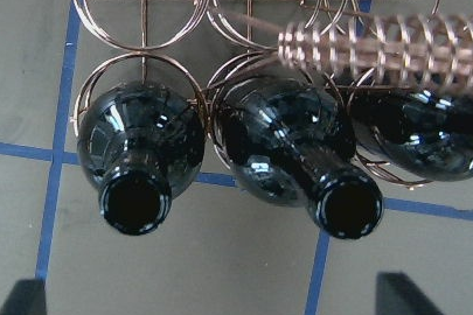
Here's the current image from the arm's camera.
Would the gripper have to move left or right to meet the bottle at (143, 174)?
left
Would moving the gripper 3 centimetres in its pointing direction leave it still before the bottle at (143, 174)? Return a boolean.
true
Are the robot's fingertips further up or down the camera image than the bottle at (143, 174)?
down
